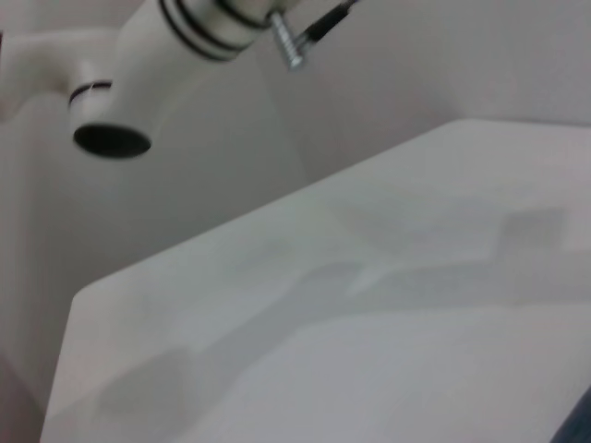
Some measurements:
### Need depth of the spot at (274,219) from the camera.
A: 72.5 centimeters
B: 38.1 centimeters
A

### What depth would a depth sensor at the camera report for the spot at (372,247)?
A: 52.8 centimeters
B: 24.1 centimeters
A

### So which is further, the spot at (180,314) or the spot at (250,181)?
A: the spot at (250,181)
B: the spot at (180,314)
A

